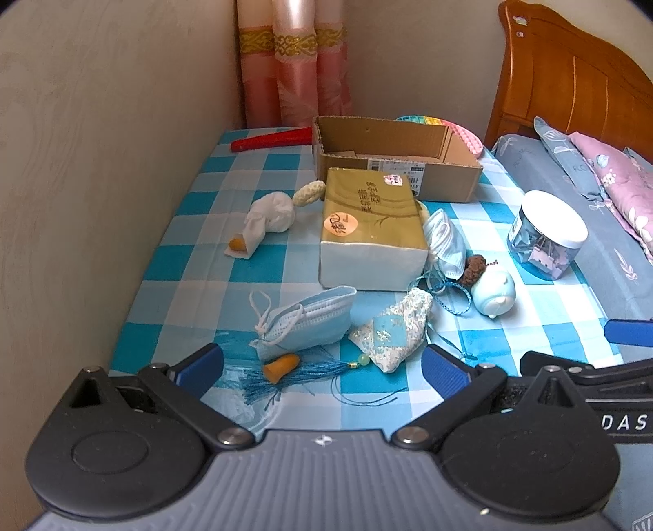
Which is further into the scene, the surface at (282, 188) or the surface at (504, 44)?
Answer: I think the surface at (504, 44).
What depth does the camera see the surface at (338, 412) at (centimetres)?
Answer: About 21.5 cm.
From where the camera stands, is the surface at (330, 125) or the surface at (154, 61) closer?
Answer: the surface at (154, 61)
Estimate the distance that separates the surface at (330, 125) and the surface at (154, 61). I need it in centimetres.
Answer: The distance is about 28.1 cm.
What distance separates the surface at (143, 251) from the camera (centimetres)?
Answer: I'd say 30.8 cm.
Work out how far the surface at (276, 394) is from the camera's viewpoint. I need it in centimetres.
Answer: I'd estimate 22.4 cm.
